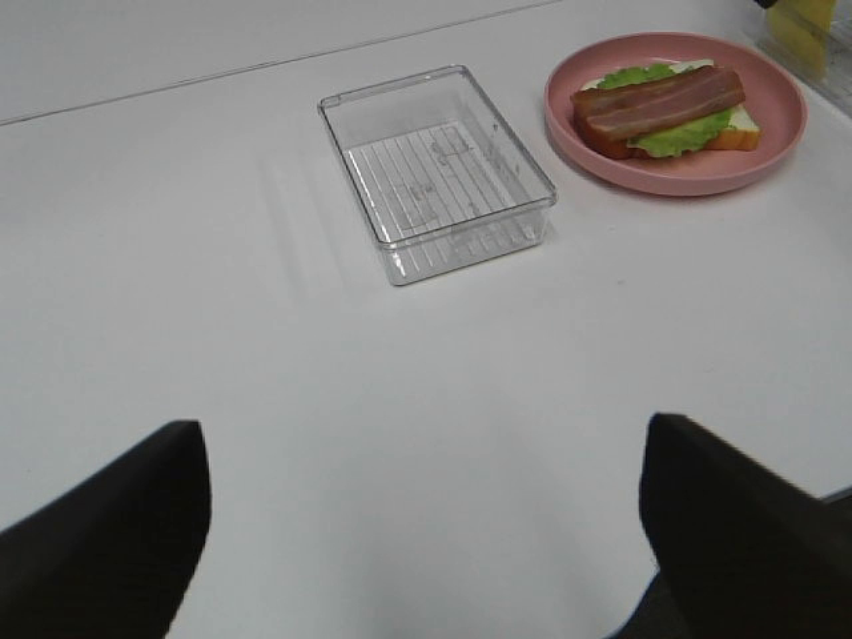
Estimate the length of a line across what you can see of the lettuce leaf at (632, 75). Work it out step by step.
Real size ≈ 6.1 cm
Endpoints: (601, 81), (670, 68)
Size in the image = √((670 − 601)² + (81 − 68)²) = 70 px
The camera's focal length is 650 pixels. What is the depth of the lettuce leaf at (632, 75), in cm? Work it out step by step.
Depth = focal length × real size / size in the image = 650 × 6.1 / 70 = 56.6 cm
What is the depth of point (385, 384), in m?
0.421
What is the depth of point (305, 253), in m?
0.504
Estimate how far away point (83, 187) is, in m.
0.571
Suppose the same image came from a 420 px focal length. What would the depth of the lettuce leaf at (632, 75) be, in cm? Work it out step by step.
Depth = focal length × real size / size in the image = 420 × 6.1 / 70 = 36.6 cm
